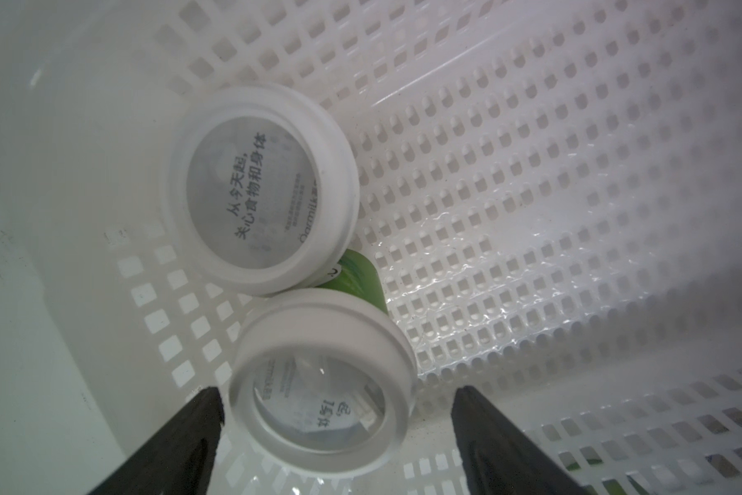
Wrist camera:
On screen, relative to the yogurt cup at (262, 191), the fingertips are lower.
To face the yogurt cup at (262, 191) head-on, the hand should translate 2.6 cm to the left and 6.0 cm up.
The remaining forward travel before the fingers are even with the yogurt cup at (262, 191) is 2.9 cm.
